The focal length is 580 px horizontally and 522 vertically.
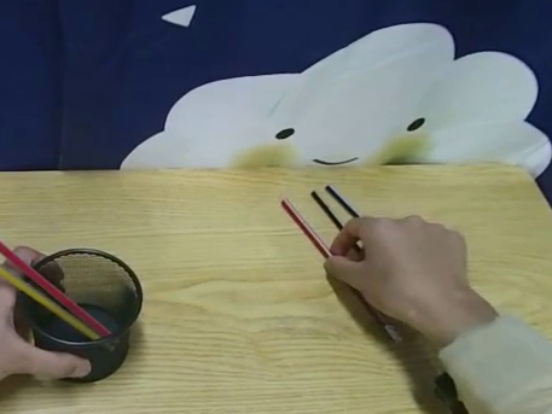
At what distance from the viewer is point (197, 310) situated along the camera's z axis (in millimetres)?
524

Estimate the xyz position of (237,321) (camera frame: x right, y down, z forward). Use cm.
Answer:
(-3.2, 11.3, 52.6)

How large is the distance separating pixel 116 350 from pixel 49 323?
6.6 cm

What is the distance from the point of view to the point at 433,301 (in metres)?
0.472

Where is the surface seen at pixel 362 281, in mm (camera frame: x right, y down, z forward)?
(67, 68, 513)

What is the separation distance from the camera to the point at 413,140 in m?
0.676

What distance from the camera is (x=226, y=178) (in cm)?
63.4

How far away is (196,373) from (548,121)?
442 millimetres

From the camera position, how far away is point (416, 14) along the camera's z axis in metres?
0.514

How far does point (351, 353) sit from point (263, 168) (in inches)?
9.46

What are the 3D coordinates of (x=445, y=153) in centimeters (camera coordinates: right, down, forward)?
(16.6, -5.8, 70.5)

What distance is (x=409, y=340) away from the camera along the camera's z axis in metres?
0.552

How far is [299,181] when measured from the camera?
654mm

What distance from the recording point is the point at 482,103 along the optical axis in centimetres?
64.8

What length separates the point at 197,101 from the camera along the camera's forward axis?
54.4 cm
